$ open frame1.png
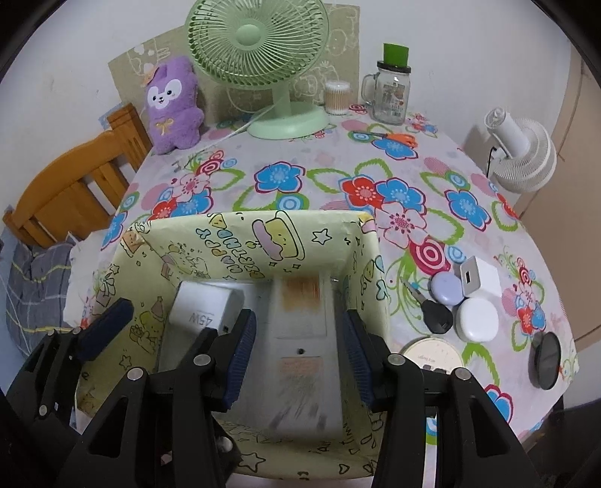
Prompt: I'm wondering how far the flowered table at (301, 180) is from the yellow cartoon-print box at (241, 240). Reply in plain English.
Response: My estimate is 18.2 cm.

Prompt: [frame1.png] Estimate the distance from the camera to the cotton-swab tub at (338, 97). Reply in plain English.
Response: I'd estimate 41.4 cm.

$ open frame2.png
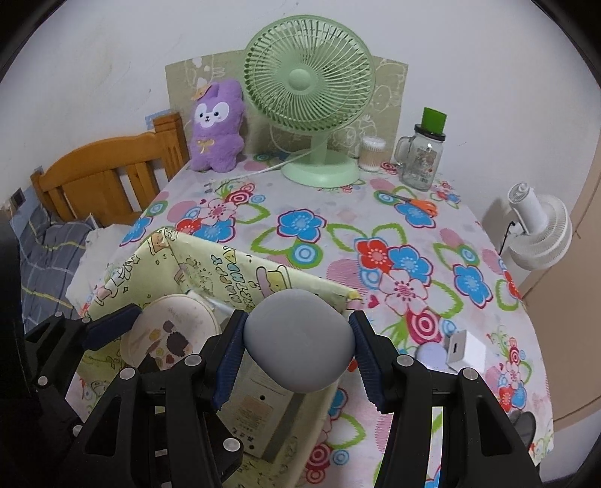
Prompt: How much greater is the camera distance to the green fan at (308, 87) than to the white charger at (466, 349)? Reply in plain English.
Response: Something like 8.9 cm.

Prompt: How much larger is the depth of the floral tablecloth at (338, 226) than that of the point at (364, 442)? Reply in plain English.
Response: About 20.4 cm.

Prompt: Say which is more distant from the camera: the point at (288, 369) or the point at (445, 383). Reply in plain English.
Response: The point at (288, 369) sits farther back.

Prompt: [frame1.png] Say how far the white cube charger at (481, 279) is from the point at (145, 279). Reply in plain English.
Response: 31.2 cm

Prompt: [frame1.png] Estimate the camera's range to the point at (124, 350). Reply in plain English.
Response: 13.4 cm from the camera.

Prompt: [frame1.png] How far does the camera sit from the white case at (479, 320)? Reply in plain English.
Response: 16.8 cm.

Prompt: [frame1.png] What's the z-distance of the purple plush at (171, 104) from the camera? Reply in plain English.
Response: Looks like 34.0 cm.

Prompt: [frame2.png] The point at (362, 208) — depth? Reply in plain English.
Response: Somewhere near 39.3 cm.

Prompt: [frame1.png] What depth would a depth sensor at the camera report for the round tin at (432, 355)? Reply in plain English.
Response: Estimated at 16.8 cm.

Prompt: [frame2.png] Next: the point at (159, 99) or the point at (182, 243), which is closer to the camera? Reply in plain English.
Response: The point at (182, 243) is closest.

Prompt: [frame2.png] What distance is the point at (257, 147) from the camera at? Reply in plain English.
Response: Roughly 55.2 cm.

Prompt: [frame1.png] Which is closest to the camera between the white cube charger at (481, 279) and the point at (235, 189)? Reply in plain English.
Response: The white cube charger at (481, 279), by the look of it.

